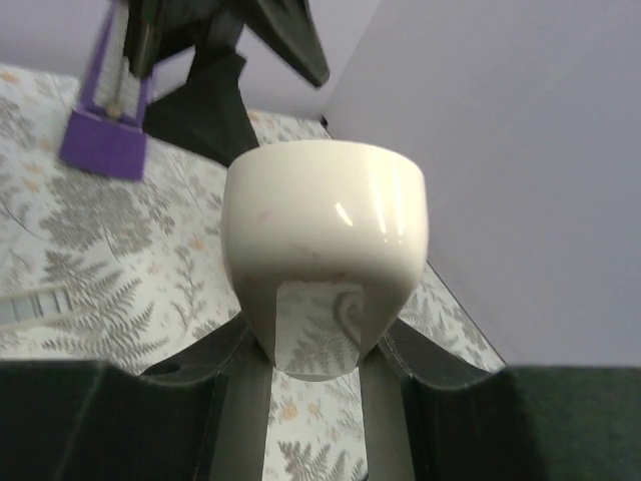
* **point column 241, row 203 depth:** 6.0 cm
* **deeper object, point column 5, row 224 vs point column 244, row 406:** point column 5, row 224
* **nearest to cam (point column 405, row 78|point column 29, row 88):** point column 29, row 88
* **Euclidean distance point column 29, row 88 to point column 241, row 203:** 62.3 cm
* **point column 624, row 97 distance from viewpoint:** 50.4 cm
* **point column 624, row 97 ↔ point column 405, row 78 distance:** 36.5 cm
